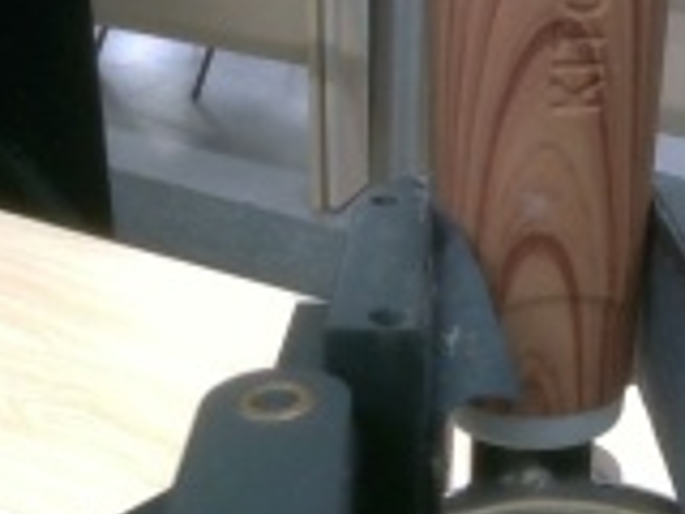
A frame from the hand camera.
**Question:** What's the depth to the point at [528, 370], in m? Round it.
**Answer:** 0.10 m

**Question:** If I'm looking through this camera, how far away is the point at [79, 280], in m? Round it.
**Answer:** 0.66 m

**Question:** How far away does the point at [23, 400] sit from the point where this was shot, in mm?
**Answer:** 555 mm

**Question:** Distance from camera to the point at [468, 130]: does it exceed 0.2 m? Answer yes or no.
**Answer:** no

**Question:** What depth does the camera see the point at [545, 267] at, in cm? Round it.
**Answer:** 9 cm

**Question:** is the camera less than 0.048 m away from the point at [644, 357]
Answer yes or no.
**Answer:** no

